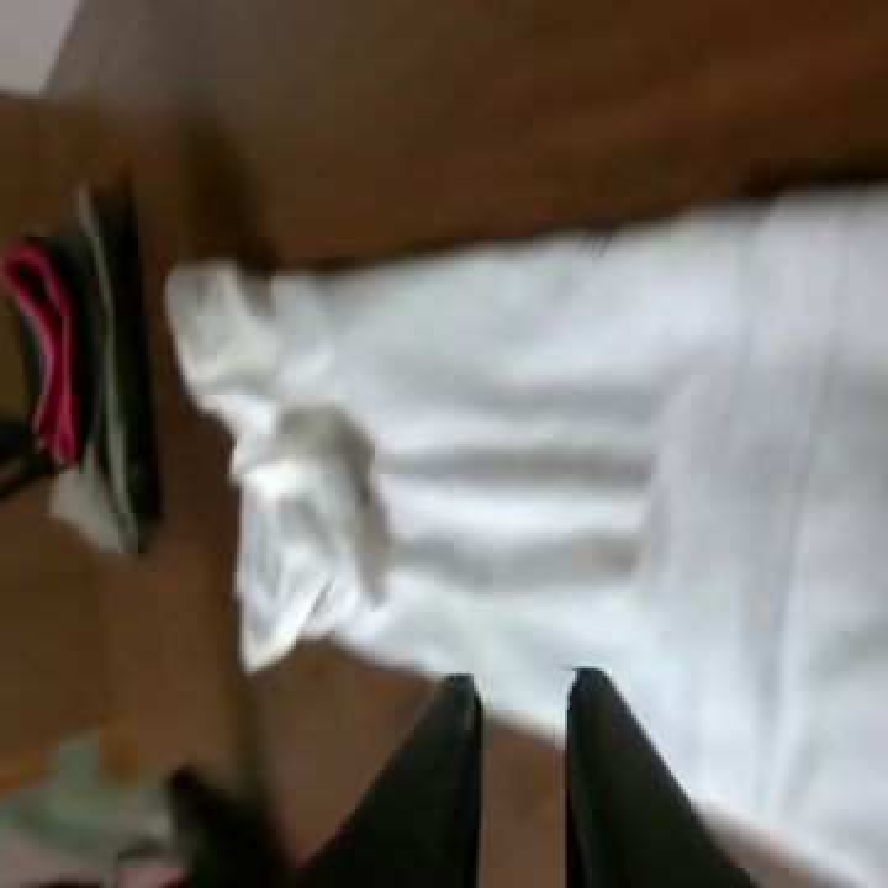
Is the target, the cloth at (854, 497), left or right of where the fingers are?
right
